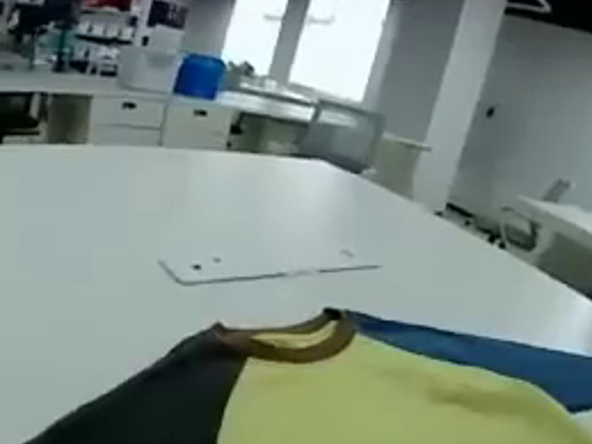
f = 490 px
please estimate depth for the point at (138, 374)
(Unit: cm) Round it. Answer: 31 centimetres
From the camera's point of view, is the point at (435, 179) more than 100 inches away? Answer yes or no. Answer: yes
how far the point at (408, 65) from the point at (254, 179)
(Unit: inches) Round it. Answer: 157 inches
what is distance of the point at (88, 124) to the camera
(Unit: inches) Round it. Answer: 85 inches
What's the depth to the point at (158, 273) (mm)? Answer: 466 millimetres
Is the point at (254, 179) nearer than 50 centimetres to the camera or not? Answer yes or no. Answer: no
